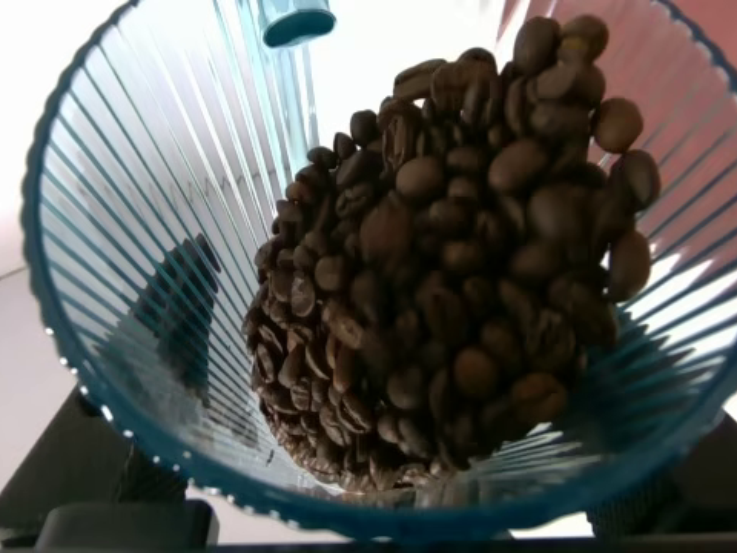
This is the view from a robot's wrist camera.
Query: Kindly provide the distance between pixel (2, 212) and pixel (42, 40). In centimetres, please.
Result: Estimated: 17.6 centimetres.
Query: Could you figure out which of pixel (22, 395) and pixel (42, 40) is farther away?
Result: Looks like pixel (22, 395).
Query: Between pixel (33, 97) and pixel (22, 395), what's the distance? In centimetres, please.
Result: Somewhere around 26.8 centimetres.
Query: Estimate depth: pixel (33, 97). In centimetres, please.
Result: Around 33.7 centimetres.
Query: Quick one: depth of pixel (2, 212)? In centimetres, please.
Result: About 40.8 centimetres.
